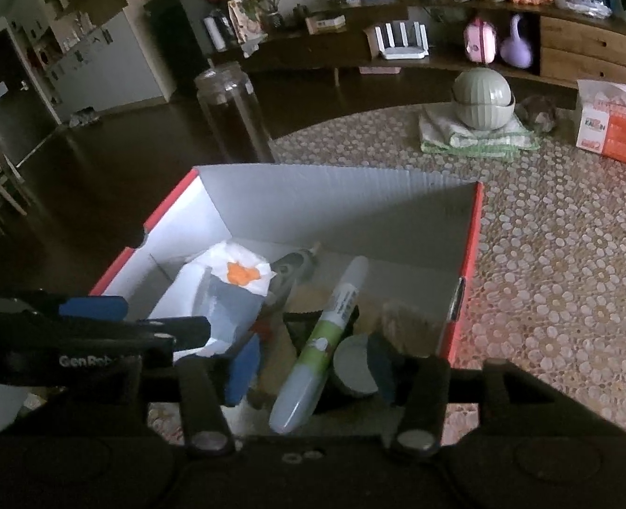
the point at column 40, row 74 camera distance	3.26 meters
the point at column 493, row 134 → the point at column 339, row 340 length	0.37 meters
the point at column 493, row 134 z-depth	0.41 meters
line length the point at column 69, row 105 to the point at column 424, row 394	5.15 meters
more remote of the point at column 69, row 105 and the point at column 339, row 340	the point at column 69, row 105
